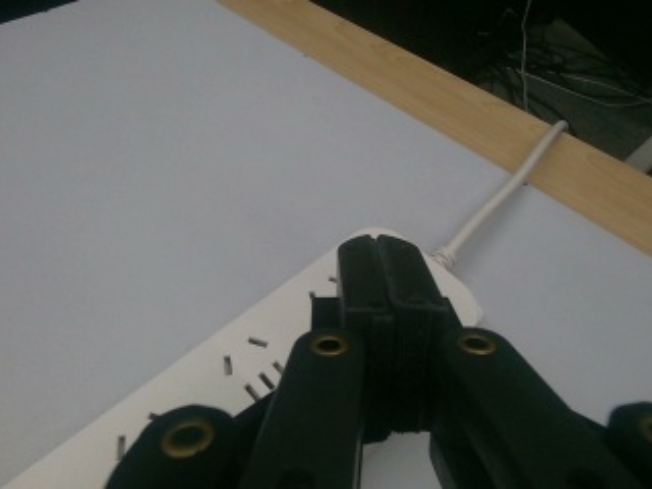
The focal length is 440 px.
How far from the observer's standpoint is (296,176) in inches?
10.47

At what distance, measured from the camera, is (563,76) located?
1.628 meters

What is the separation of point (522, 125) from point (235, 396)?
0.291 m

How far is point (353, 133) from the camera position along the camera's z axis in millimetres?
293

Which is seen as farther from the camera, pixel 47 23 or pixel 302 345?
pixel 47 23

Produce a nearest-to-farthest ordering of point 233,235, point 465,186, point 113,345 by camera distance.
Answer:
point 113,345 → point 233,235 → point 465,186

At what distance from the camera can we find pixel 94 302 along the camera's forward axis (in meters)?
0.208

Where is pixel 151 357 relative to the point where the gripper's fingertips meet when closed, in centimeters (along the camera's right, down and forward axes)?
(-8.5, 4.1, 8.0)

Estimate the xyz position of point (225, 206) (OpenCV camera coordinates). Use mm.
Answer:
(-57, -21, 249)

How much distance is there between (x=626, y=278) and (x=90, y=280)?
272mm

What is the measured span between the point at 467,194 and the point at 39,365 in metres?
0.233

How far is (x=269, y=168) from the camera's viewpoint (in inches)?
10.60

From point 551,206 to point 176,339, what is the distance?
8.49 inches

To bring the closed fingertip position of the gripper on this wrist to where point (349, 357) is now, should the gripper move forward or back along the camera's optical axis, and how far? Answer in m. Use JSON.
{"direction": "back", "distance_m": 0.043}

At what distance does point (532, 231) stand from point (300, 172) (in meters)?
0.137

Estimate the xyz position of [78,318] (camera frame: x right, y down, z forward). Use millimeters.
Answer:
(-114, 34, 202)

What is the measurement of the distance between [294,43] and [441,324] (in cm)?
37.0

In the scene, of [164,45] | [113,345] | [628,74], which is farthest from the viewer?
[628,74]

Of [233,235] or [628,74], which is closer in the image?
[233,235]

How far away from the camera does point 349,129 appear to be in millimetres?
294

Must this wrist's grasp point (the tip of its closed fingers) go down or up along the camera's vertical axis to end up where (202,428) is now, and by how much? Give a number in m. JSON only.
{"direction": "down", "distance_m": 0.016}

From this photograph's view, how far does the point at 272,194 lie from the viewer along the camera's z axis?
256 millimetres

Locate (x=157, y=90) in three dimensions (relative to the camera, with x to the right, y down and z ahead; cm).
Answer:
(-12.0, -11.0, 31.5)

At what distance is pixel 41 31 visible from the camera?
0.359 m

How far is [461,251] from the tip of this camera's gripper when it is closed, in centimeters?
13.9

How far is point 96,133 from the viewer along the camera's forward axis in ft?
0.929

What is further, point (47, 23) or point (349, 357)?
point (47, 23)
